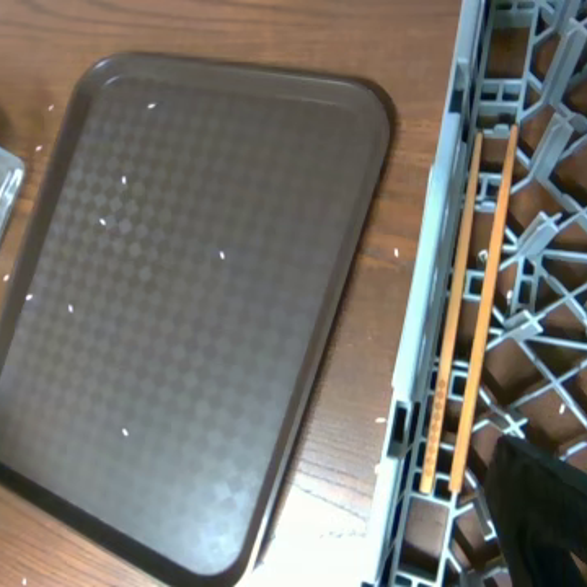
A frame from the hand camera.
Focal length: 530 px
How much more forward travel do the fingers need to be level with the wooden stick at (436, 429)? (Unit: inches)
About 7.8 inches.
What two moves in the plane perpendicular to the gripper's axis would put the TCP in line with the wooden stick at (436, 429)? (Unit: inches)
Right 5.4 inches, then down 5.8 inches.
